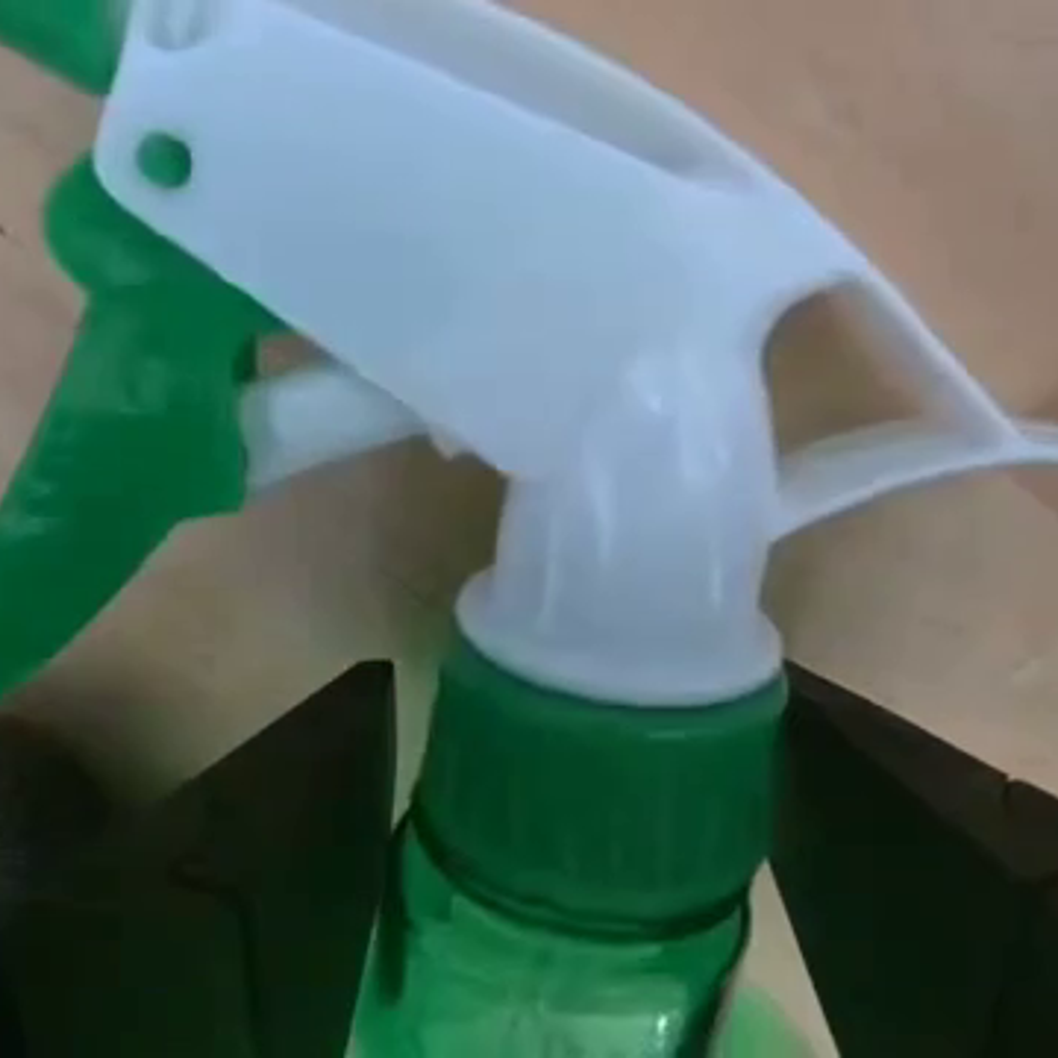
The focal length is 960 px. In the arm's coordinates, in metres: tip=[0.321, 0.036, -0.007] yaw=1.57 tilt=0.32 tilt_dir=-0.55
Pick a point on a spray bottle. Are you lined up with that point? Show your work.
Spray bottle: pixel (583, 853)
Going straight down, the gripper lands at: (582, 695)
Gap right in the picture ≈ 0.003 m
Gap up in the picture ≈ 0.016 m, after correcting for the viewing angle (in raw pixels, the point is below the landing spot)
Picture right, in the arm's axes = (cos(yaw), sin(yaw)) = (cos(1.57), sin(1.57)) = (0.001, 1.000)
Picture up, in the arm's axes = (-sin(yaw), cos(yaw)) = (-1.000, 0.001)
Move = gap right * picture right + gap up * picture up = 0.003 * (0.001, 1.000) + 0.016 * (-1.000, 0.001) = (-0.016, 0.003) m
Target = tip + move = (0.321, 0.036) + (-0.016, 0.003) = (0.305, 0.039) m
Distance to move = sqrt((-0.016)^2 + 0.003^2) = 0.016 m
Lined up (within 0.02 m)? 0.016 < 0.02, so yes
